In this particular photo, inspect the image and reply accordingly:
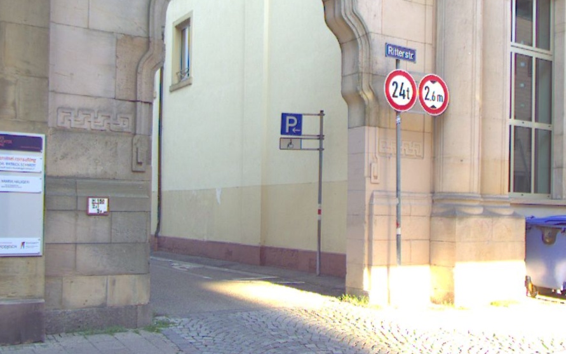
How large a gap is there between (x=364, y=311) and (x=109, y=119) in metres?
4.18

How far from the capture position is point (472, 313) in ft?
28.5

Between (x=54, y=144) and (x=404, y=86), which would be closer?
(x=54, y=144)

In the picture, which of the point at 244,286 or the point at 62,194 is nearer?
the point at 62,194

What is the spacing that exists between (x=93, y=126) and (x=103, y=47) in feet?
2.90

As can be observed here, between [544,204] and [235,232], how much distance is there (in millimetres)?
6746

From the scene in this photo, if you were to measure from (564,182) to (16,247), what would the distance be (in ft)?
32.2

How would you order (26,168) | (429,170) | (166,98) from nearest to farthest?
1. (26,168)
2. (429,170)
3. (166,98)

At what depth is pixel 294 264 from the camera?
1270 centimetres

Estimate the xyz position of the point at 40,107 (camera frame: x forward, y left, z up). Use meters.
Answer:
(6.60, 2.61, 0.72)

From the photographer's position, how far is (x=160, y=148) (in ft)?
61.9

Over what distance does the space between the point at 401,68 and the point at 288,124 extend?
124 inches

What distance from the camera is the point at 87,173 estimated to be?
22.9ft

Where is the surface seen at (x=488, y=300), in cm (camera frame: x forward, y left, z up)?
(963, -309, -180)

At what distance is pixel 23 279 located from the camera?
617cm

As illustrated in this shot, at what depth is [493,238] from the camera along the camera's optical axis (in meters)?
9.92

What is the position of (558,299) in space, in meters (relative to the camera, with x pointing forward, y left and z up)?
(10.09, -4.33, -1.87)

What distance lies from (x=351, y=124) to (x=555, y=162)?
187 inches

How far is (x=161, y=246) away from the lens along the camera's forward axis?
18.5 m

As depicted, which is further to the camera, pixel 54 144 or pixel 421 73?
pixel 421 73

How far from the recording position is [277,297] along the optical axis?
8.99 metres

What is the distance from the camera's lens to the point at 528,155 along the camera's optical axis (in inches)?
467

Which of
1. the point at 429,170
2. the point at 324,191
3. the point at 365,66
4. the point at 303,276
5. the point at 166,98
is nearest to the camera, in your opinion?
the point at 365,66
